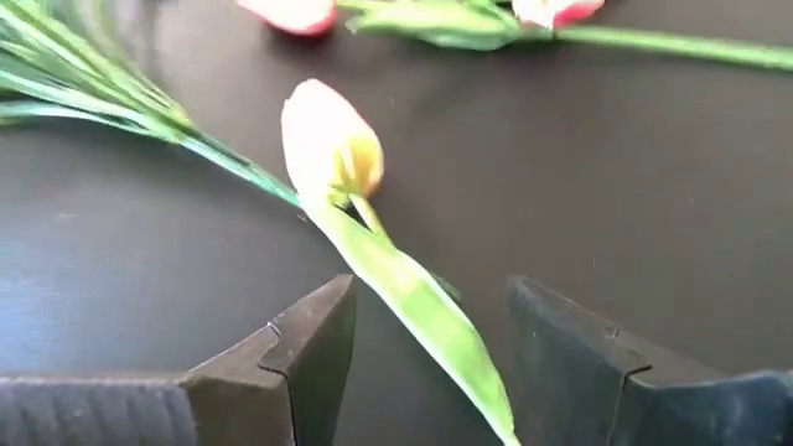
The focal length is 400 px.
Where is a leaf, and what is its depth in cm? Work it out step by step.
Location: (423, 305)
Edge pixels: (334, 207), (510, 407)
Apparent size = √((510 - 334)² + (407 - 207)²) = 266 px
True size ≈ 8.5 cm
Depth = focal length × true size / apparent size = 400 × 8.5 / 266 = 12.8 cm
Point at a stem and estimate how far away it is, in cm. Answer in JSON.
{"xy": [752, 55], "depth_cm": 19.7}
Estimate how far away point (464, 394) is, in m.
0.135
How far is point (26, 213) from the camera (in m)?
0.155
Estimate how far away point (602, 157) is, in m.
0.173
